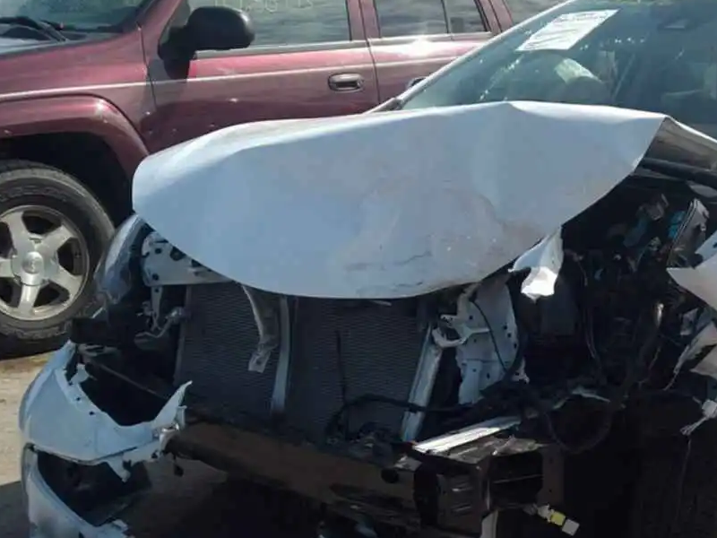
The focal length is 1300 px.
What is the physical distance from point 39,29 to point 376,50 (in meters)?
1.70

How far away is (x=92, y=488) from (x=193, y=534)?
1.26ft

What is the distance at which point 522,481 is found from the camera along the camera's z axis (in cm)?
296

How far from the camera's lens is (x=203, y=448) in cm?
332

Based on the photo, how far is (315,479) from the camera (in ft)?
9.92

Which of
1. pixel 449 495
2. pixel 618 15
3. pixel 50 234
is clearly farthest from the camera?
pixel 50 234

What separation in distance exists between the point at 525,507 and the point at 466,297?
1.71ft

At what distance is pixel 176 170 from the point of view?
371 centimetres

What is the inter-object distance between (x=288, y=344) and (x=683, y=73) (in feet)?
5.48

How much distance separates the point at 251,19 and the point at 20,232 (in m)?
1.65

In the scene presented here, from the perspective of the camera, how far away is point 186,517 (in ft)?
12.4

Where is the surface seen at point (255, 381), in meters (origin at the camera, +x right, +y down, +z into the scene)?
(-0.27, 0.30, 3.51)

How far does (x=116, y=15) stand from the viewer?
22.2 ft

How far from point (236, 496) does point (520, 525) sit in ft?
2.84

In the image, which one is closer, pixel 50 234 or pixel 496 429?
pixel 496 429

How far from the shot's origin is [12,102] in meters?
6.18

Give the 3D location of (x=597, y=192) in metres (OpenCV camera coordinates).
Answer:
(0.56, -0.18, 3.05)

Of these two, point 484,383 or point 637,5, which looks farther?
point 637,5

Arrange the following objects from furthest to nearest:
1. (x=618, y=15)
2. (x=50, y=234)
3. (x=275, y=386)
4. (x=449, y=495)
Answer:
(x=50, y=234)
(x=618, y=15)
(x=275, y=386)
(x=449, y=495)

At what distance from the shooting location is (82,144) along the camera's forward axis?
651 cm

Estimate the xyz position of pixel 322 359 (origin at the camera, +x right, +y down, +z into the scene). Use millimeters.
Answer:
(-92, 235, 3402)

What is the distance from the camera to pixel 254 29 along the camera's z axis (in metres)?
6.82

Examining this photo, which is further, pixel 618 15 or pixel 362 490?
pixel 618 15
